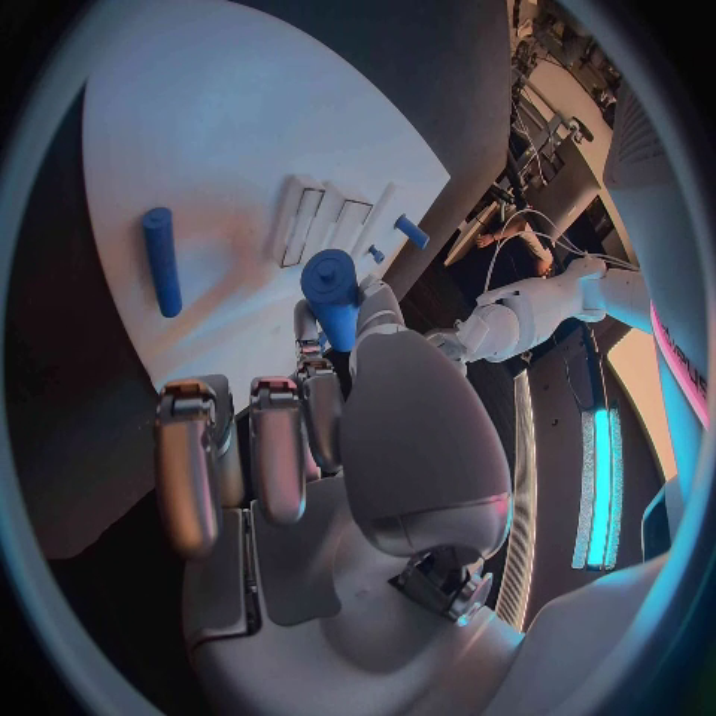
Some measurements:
* **the spot at pixel (400,209) z-depth:** 21.6 centimeters
* **distance between the spot at pixel (490,390) and the spot at pixel (522,413):** 90.4 centimeters
* **Euclidean the spot at pixel (400,209)–the spot at pixel (236,179):** 19.6 centimeters
* **depth reading for the spot at pixel (287,318):** 22.4 centimeters
